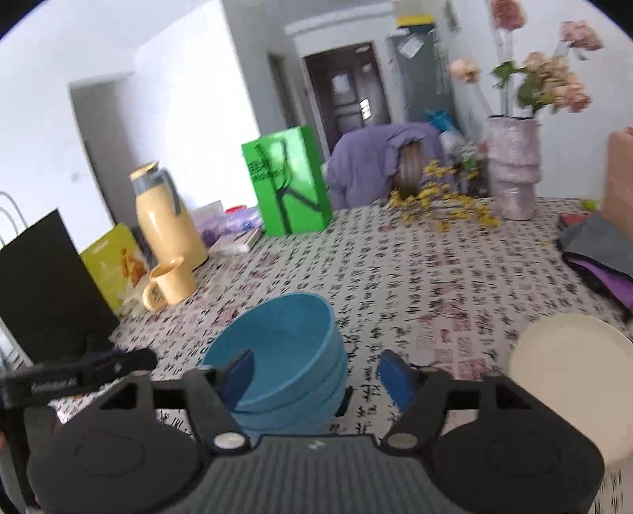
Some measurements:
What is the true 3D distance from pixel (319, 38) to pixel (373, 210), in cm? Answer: 459.4 cm
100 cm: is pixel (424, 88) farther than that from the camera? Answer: yes
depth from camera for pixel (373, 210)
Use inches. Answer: 30.4 in
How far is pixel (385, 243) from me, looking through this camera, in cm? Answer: 60.4 cm
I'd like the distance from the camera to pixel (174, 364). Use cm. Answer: 43.4 cm
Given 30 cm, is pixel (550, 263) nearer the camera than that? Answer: no
